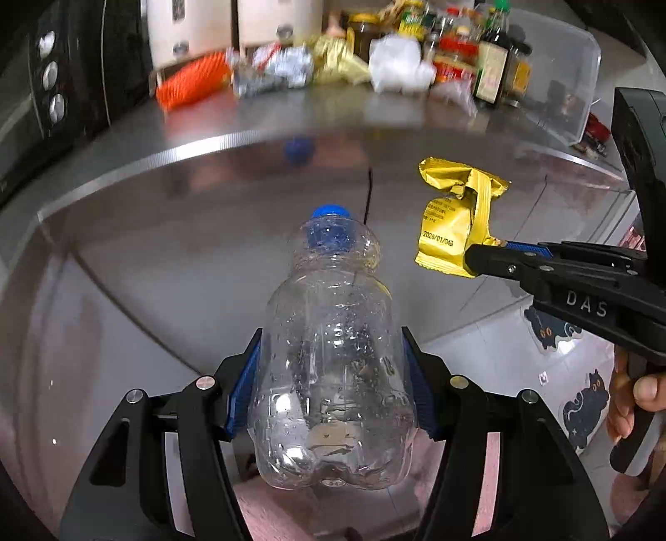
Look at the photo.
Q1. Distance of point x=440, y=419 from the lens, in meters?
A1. Around 0.062 m.

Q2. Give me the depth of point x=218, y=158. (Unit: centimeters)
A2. Roughly 16.2 cm from the viewpoint.

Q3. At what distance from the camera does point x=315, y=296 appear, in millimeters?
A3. Approximately 104 mm.

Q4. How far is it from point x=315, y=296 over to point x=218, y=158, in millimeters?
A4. Approximately 133 mm.

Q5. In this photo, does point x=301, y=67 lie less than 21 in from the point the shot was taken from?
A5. yes

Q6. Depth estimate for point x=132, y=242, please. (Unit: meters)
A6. I'd estimate 0.212 m.

